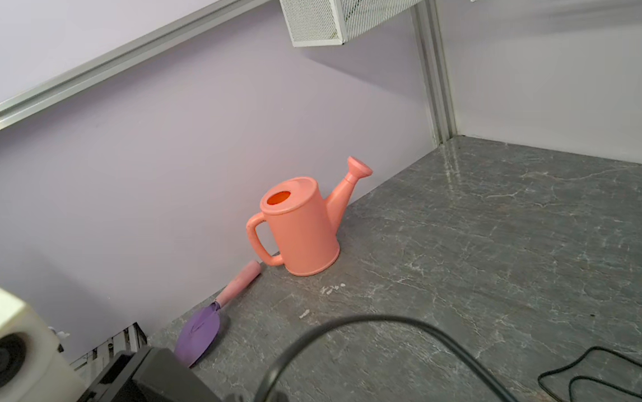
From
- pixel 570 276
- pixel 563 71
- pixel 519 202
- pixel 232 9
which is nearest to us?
pixel 570 276

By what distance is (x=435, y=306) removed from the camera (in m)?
0.487

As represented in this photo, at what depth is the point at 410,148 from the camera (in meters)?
0.848

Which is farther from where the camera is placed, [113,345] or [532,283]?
[113,345]

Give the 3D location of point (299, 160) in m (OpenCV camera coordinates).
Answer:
(-0.044, -0.073, 0.716)

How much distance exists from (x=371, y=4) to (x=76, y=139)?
45.8 centimetres

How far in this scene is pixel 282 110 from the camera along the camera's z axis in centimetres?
67.2

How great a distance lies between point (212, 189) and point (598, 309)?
1.698 ft

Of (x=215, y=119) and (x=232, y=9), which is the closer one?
(x=232, y=9)

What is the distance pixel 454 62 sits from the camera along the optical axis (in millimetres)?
793

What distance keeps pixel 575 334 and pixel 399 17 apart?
56.8 cm

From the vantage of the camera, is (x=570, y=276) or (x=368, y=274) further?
(x=368, y=274)

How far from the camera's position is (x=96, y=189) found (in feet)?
1.761

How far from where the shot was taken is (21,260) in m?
0.503

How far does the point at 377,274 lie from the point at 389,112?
1.169 feet

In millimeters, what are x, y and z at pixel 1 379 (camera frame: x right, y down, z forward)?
(-109, 57, 111)

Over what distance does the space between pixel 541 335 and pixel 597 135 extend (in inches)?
14.21

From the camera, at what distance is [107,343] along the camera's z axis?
598 millimetres

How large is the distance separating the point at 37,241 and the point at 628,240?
76.8 centimetres

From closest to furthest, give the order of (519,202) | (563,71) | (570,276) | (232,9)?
(570,276), (232,9), (519,202), (563,71)

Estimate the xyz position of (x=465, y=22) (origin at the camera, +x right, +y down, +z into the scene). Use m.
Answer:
(0.248, -0.298, 0.733)

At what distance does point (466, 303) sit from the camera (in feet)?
1.574

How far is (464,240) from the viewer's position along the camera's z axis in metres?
0.568
